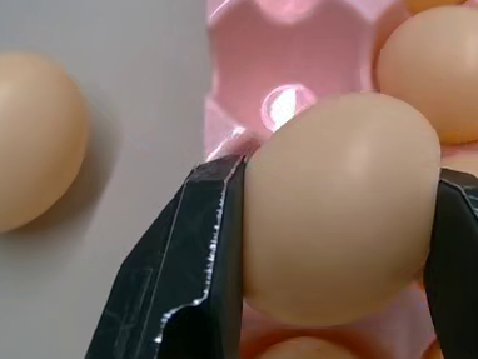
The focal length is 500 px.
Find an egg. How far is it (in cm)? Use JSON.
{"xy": [340, 185], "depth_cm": 8.2}
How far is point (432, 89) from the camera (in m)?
0.131
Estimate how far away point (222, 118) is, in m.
0.128
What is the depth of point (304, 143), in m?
0.087
